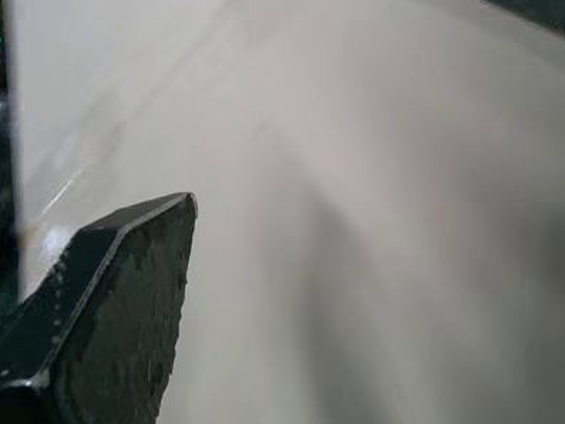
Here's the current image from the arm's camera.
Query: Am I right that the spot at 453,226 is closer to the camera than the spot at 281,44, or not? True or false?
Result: True.
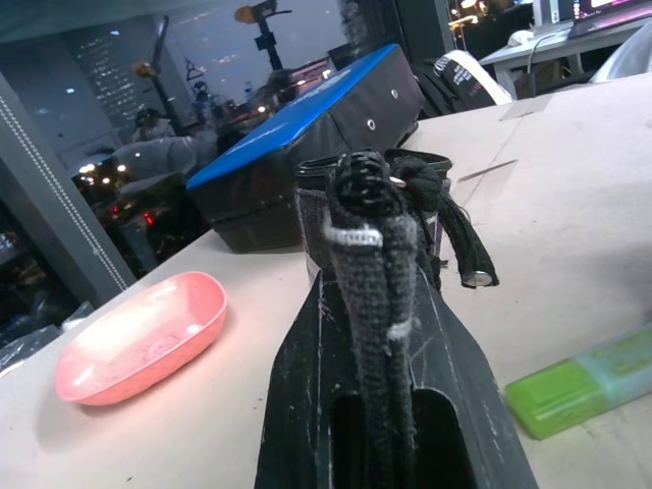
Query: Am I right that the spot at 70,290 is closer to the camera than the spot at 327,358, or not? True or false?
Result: False.
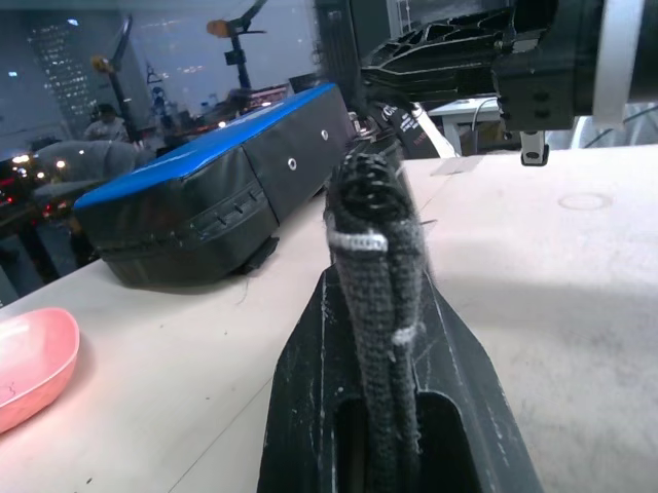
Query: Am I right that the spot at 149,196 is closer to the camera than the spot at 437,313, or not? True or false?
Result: False.
